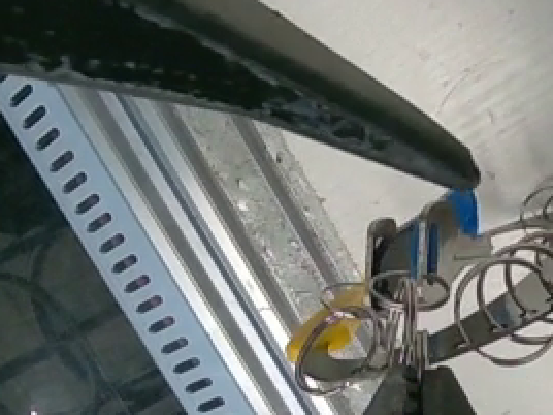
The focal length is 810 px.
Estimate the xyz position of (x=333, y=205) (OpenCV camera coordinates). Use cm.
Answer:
(2.3, -0.1, 31.8)

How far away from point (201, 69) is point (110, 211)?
0.957ft

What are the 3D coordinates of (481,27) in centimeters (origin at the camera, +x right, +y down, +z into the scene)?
(6.9, -6.1, 27.0)

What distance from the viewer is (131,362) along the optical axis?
1.333ft

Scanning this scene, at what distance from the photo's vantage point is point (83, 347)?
0.42 metres

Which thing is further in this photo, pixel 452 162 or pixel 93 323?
pixel 93 323

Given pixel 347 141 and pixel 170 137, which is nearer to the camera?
pixel 347 141

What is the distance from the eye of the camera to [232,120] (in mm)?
337

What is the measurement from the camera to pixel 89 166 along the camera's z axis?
1.253 ft

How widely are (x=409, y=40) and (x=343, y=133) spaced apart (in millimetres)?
185

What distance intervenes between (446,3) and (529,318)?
0.473ft

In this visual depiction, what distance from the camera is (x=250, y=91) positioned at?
10.3 cm

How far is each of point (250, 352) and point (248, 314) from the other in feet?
0.06

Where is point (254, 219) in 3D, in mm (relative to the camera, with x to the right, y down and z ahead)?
(-8, 6, 345)

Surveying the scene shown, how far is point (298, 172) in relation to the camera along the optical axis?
327 mm

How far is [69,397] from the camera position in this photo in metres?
0.44

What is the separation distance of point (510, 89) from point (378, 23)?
5.3 cm

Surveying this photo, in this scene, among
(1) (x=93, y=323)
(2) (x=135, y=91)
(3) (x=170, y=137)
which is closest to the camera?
(2) (x=135, y=91)

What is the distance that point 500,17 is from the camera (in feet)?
0.87

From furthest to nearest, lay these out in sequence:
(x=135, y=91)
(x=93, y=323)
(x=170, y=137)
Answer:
(x=93, y=323)
(x=170, y=137)
(x=135, y=91)

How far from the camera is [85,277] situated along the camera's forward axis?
15.94 inches

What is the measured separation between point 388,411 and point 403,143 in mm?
38
